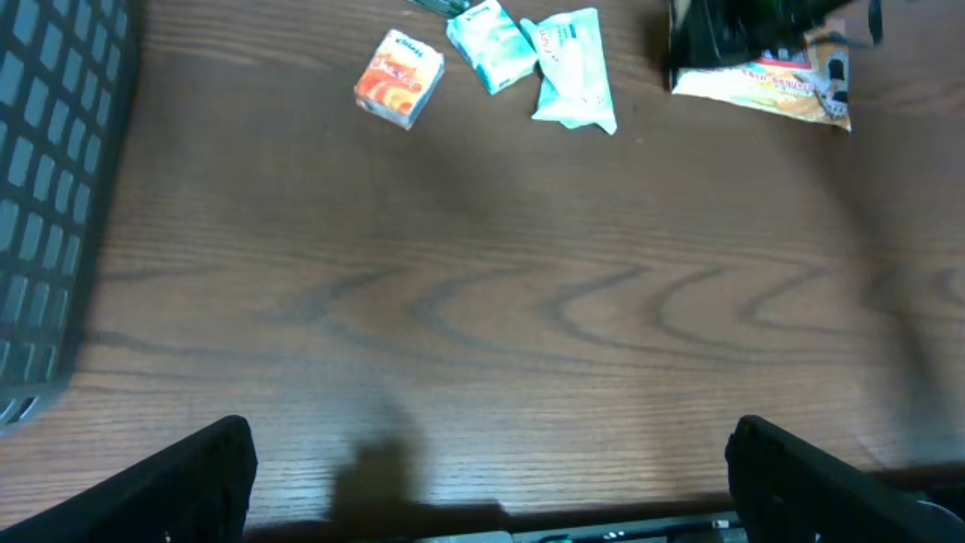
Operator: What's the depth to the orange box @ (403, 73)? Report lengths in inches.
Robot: around 16.5 in
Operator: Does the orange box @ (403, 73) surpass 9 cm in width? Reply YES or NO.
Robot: NO
